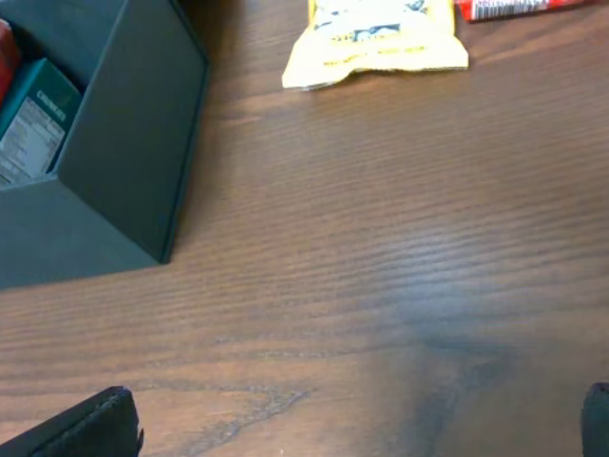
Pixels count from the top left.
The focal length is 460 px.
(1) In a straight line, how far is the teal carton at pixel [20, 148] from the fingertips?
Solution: Roughly 31.5 cm.
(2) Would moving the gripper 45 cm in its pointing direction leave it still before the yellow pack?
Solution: No.
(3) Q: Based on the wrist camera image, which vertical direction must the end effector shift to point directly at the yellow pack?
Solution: Up.
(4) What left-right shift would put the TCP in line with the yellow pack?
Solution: 0.7 cm to the right.
